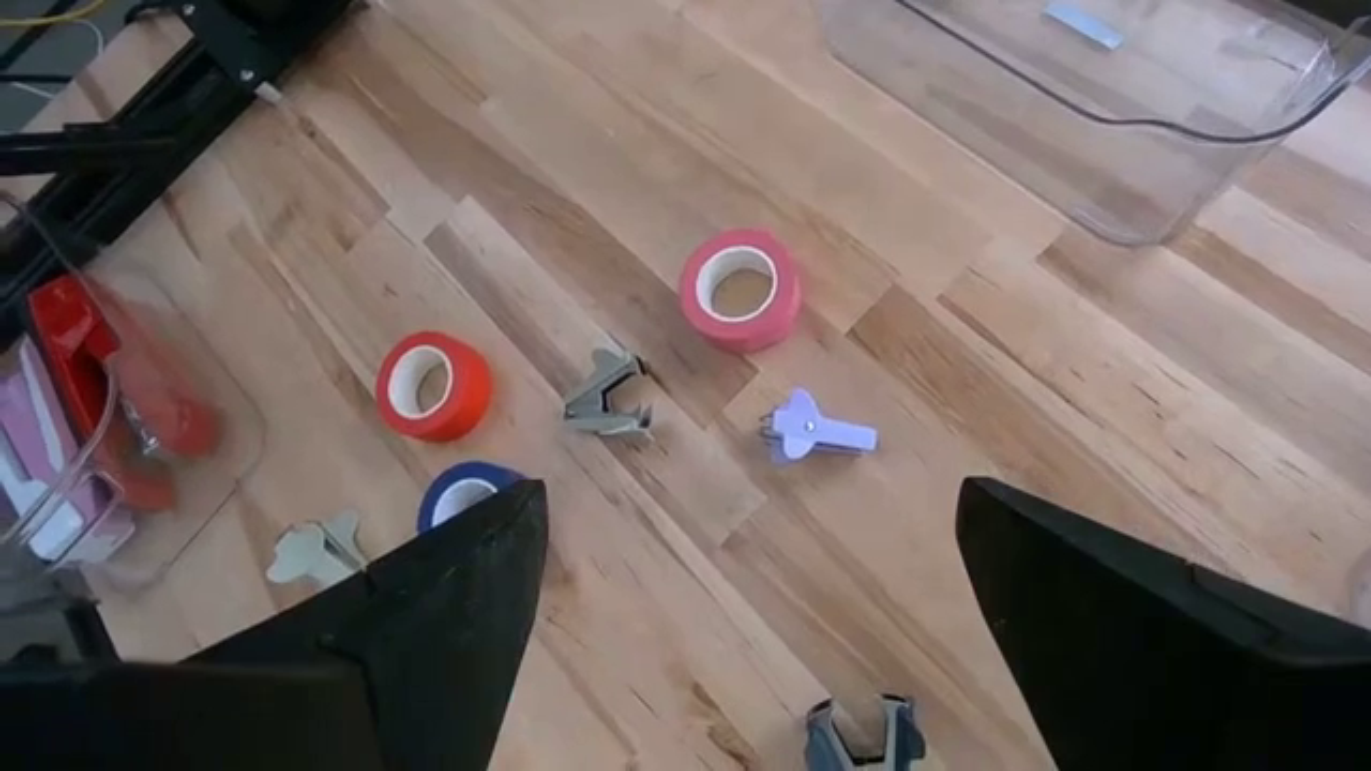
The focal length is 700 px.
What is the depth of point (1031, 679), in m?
0.089
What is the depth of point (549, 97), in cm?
46.4
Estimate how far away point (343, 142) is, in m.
0.503
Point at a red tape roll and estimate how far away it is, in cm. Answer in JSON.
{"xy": [425, 352], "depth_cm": 40.6}
